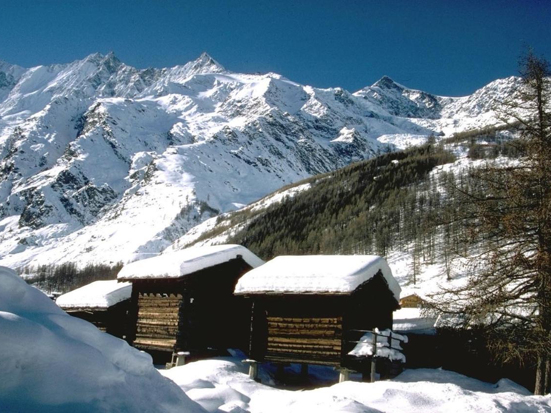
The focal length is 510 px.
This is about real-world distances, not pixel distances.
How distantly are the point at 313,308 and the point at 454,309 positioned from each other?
17.8 feet

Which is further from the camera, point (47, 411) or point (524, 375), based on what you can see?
point (524, 375)

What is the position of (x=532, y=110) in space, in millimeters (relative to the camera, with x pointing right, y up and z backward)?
(6888, 2580, -13690)

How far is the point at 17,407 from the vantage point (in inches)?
246

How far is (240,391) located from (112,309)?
13.8 metres

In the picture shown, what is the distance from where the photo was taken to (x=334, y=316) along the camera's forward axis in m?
17.4

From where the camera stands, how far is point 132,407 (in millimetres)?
7196

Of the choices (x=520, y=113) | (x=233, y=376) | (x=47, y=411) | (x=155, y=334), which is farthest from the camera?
(x=155, y=334)

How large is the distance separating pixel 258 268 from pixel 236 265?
4.37 meters

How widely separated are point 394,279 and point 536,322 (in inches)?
321

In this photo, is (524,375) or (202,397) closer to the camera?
(202,397)

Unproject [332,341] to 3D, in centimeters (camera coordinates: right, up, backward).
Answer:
(190, -454, -1718)

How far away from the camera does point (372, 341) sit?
1636cm

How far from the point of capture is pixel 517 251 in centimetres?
1276

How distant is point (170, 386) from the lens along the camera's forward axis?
8460 millimetres

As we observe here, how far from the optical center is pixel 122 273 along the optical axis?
75.7 ft

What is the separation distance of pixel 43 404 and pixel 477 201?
11.1 m

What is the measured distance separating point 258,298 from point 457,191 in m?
8.16

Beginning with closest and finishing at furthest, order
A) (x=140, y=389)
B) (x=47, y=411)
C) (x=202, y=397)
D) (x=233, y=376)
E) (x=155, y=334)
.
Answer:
(x=47, y=411), (x=140, y=389), (x=202, y=397), (x=233, y=376), (x=155, y=334)

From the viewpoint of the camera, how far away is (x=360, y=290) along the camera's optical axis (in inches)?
677

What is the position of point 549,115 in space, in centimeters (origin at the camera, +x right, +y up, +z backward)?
(707, 236, -1317)

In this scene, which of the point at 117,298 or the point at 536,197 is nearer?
the point at 536,197

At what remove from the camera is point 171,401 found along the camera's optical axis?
314 inches
